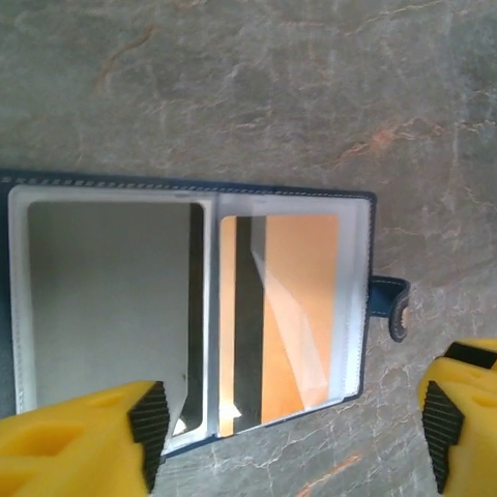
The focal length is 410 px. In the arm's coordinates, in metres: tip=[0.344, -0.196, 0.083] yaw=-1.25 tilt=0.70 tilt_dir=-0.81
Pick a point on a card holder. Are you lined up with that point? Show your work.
Card holder: pixel (119, 291)
Where the gripper would land if lowered straight down: (179, 319)
Error right in the image ≈ -0.020 m
Error up in the image ≈ 0.014 m
Image right, in the arm's axes = (cos(yaw), sin(yaw)) = (cos(-1.25), sin(-1.25)) = (0.315, -0.949)
Image up, in the arm's axes = (-sin(yaw), cos(yaw)) = (0.949, 0.315)
Move = error right × image right + error up × image up = -0.020 × (0.315, -0.949) + 0.014 × (0.949, 0.315) = (0.007, 0.023) m
Goal = tip + move = (0.344, -0.196) + (0.007, 0.023) = (0.351, -0.173) m
Distance to move = √(0.007² + 0.023²) = 0.024 m
Lined up (within 0.02 m)? 0.024 ≥ 0.02, so no
